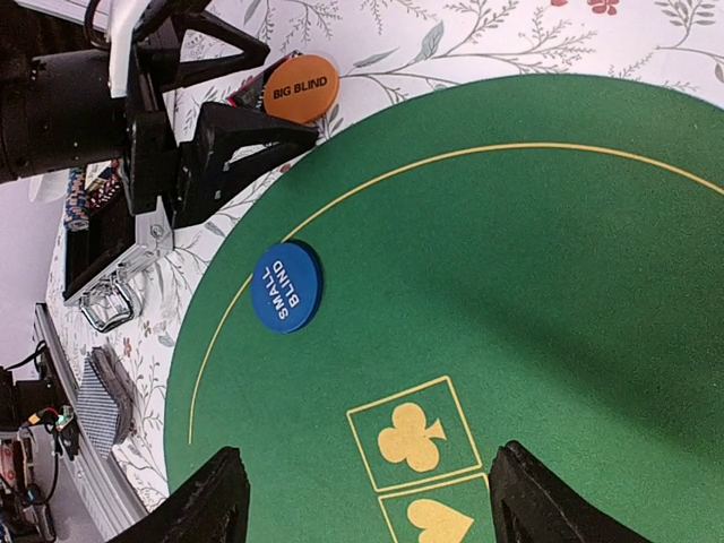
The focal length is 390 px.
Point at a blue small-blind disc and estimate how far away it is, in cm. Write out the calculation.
Pixel: (287, 274)
Edge pixels: (286, 242), (286, 333)
Apparent size = 333 − 242 = 91 px
True size ≈ 4.8 cm
Distance = focal length × true size ÷ apparent size = 390 × 4.8 ÷ 91 = 20.6 cm
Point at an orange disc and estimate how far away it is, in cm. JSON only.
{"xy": [300, 93], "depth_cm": 20.9}
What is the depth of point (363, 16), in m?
0.203
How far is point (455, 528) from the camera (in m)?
0.142
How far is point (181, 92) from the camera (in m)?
0.304
